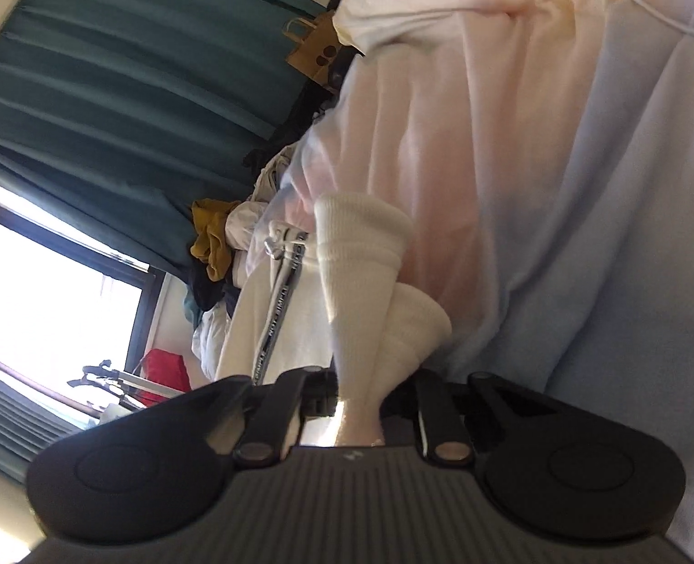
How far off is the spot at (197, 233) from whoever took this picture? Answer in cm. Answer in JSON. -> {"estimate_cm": 122.3}
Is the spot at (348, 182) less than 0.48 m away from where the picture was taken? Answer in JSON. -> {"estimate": true}
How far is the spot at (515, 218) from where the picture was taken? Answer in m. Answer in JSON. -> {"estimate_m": 0.131}
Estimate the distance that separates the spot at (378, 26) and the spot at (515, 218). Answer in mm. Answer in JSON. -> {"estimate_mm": 370}
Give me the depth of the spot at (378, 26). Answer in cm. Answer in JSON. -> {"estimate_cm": 34.4}
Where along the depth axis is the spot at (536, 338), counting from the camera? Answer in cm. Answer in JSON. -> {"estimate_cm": 10.8}
